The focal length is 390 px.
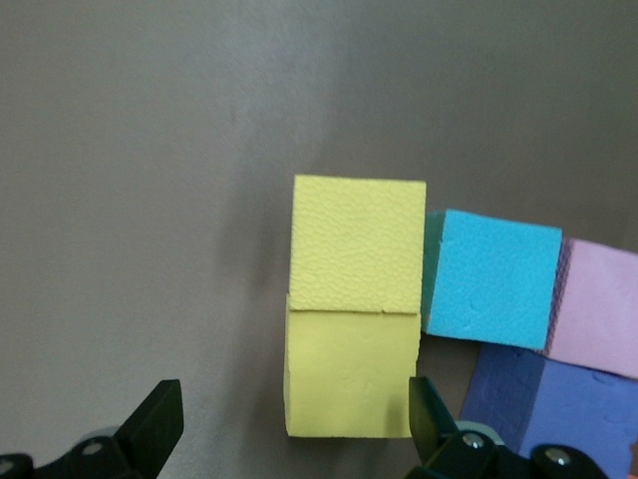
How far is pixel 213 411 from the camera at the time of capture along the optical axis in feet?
0.765

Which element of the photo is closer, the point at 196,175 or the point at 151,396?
the point at 151,396

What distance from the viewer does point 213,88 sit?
0.229 m

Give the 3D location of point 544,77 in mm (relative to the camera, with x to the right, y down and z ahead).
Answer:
(143, -105, 244)

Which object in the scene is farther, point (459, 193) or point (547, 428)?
point (459, 193)

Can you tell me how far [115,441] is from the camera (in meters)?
0.107

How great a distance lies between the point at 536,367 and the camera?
187 millimetres

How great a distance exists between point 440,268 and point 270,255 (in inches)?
4.08

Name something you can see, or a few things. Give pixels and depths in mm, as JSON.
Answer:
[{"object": "blue block", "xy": [487, 278], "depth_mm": 175}]

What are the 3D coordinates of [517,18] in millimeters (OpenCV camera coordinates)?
(124, -141, 242)

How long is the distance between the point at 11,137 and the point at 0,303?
9.7 cm

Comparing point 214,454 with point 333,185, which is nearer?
point 333,185

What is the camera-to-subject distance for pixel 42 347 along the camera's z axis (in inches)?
8.84

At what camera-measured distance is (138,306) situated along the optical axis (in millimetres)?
228

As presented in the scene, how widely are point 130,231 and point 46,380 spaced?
0.101m

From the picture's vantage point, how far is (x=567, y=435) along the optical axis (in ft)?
0.603

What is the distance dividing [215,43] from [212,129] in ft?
0.169

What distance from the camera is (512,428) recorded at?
0.192 meters
